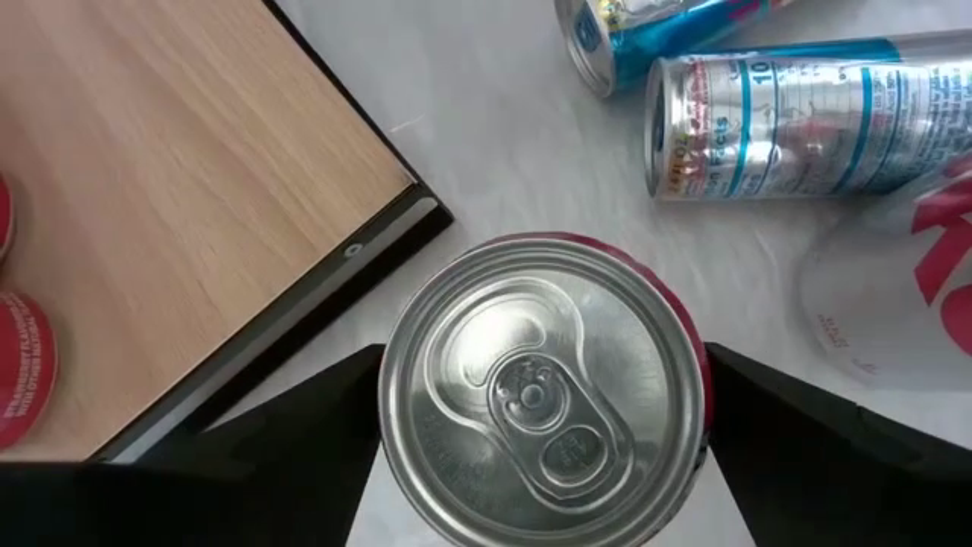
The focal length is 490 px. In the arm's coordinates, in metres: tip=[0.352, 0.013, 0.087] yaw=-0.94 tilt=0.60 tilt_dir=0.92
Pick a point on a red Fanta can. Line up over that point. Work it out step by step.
Red Fanta can: at (541, 386)
Where the gripper would land: (535, 364)
Error right in the image ≈ 0.004 m
Error up in the image ≈ -0.005 m
Image right, in the arm's axes = (cos(yaw), sin(yaw)) = (cos(-0.94), sin(-0.94)) = (0.590, -0.808)
Image up, in the arm's axes = (-sin(yaw), cos(yaw)) = (0.808, 0.590)
Move = error right × image right + error up × image up = 0.004 × (0.590, -0.808) + (-0.005) × (0.808, 0.590) = (-0.002, -0.006) m
Goal = tip + move = (0.352, 0.013) + (-0.002, -0.006) = (0.350, 0.007) m
Length of the move = √((-0.002)² + (-0.006)²) = 0.006 m
Lined up to begin with (within 0.02 m)? 0.006 < 0.02, so yes
